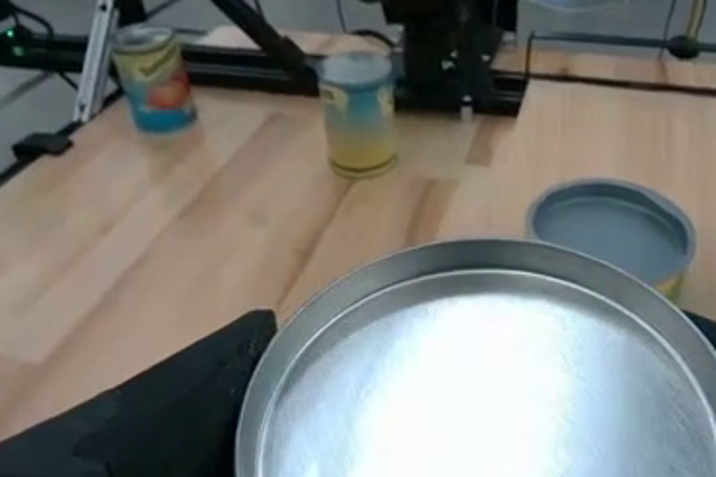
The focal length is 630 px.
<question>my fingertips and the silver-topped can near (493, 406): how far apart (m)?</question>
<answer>0.019 m</answer>
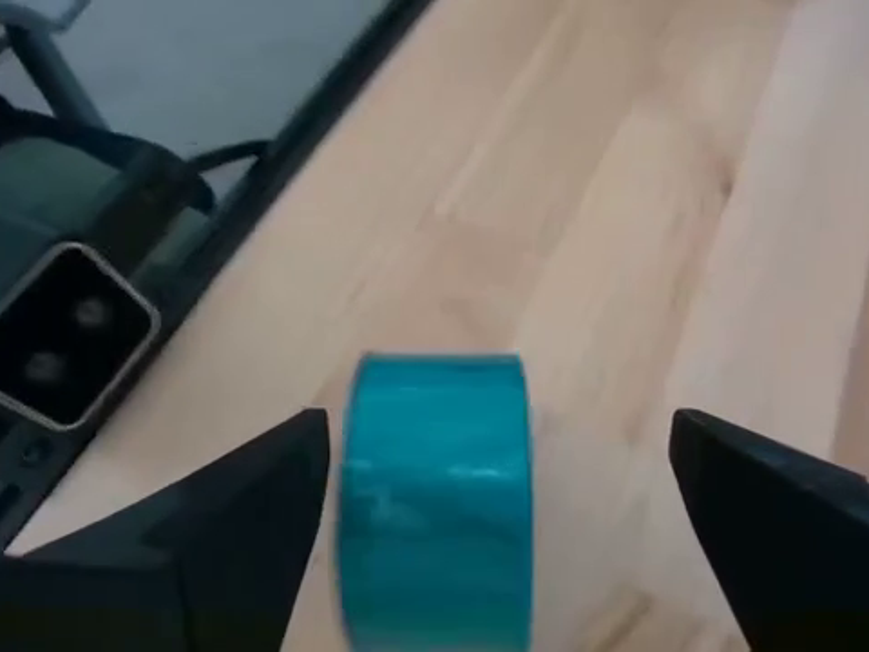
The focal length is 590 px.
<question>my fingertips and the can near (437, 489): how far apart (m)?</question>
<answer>0.018 m</answer>
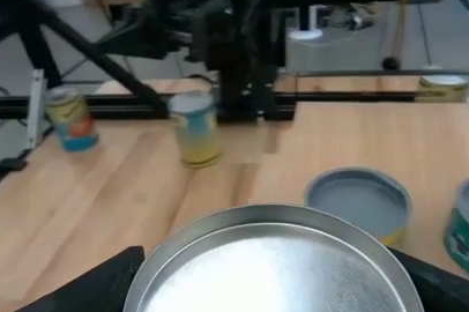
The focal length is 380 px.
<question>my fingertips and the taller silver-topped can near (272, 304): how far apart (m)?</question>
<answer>0.016 m</answer>
